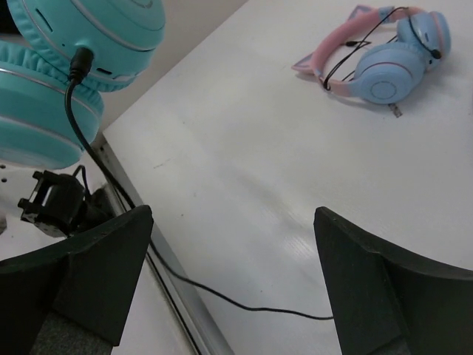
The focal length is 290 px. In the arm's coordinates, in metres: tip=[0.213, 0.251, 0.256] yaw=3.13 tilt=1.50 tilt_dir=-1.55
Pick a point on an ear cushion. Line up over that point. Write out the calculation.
Ear cushion: pixel (26, 29)
Spot straight below the gripper: (326, 305)
Error right in the image ≈ -0.073 m
Error up in the image ≈ 0.075 m
Image right, in the arm's axes = (cos(yaw), sin(yaw)) = (cos(3.13), sin(3.13)) = (-1.000, 0.012)
Image up, in the arm's axes = (-sin(yaw), cos(yaw)) = (-0.012, -1.000)
Move = error right × image right + error up × image up = -0.073 × (-1.000, 0.012) + 0.075 × (-0.012, -1.000) = (0.072, -0.076) m
Target = tip + move = (0.213, 0.251) + (0.072, -0.076) = (0.285, 0.175) m
Length of the move = √(0.072² + (-0.076)²) = 0.105 m
Lined up to begin with (within 0.02 m)? 0.105 ≥ 0.02, so no
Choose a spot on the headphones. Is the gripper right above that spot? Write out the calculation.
Headphones: pixel (122, 31)
Spot straight below the gripper: (326, 305)
Error right in the image ≈ -0.034 m
Error up in the image ≈ 0.084 m
Image right, in the arm's axes = (cos(yaw), sin(yaw)) = (cos(3.13), sin(3.13)) = (-1.000, 0.012)
Image up, in the arm's axes = (-sin(yaw), cos(yaw)) = (-0.012, -1.000)
Move = error right × image right + error up × image up = -0.034 × (-1.000, 0.012) + 0.084 × (-0.012, -1.000) = (0.033, -0.084) m
Target = tip + move = (0.213, 0.251) + (0.033, -0.084) = (0.246, 0.167) m
Length of the move = √(0.033² + (-0.084)²) = 0.090 m
Lined up (within 0.02 m)? 0.090 ≥ 0.02, so no
